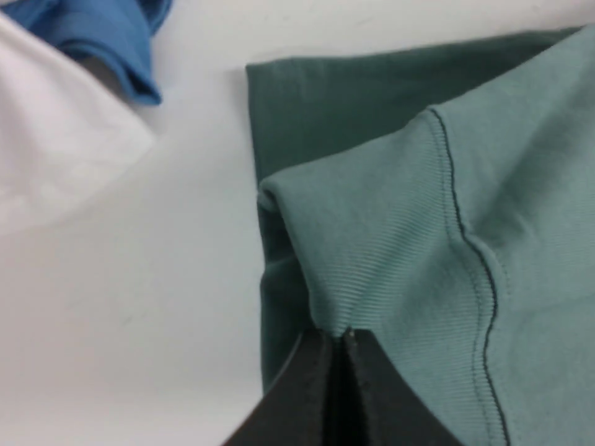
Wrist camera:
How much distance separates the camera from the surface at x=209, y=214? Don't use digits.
Twenty-five centimetres.
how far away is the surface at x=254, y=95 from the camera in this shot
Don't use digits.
Twenty-five centimetres.
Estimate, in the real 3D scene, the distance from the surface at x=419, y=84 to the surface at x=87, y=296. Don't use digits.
Eighteen centimetres.
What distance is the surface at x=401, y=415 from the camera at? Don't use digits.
Eight centimetres.
